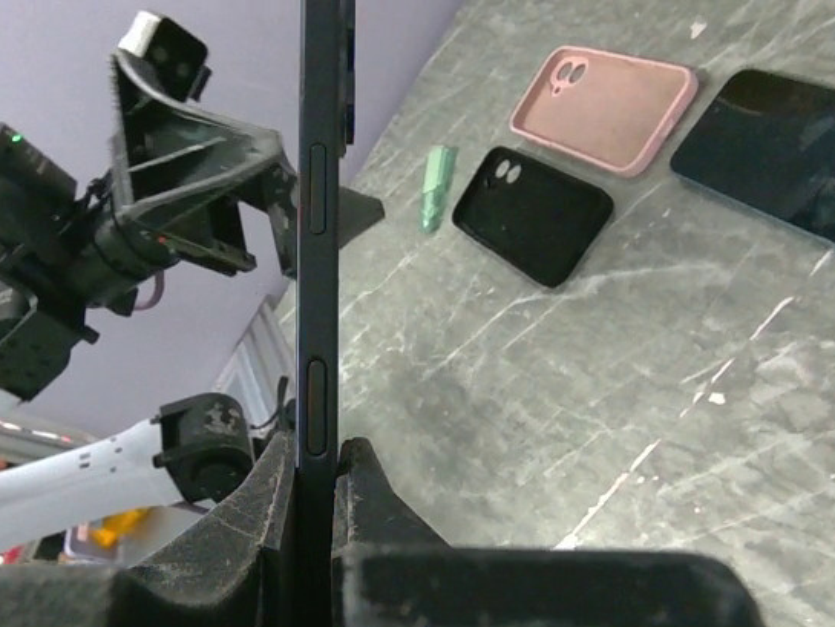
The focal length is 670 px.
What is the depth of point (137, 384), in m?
0.863
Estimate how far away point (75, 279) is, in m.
0.415
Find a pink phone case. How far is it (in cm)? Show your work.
Position in the image: (607, 100)
Edges: (582, 159), (623, 55)
Size in the image = √((623 − 582)² + (159 − 55)²) = 112 px
True size ≈ 8.1 cm
Depth = focal length × true size / size in the image = 670 × 8.1 / 112 = 48.5 cm
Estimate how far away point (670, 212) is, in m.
0.414
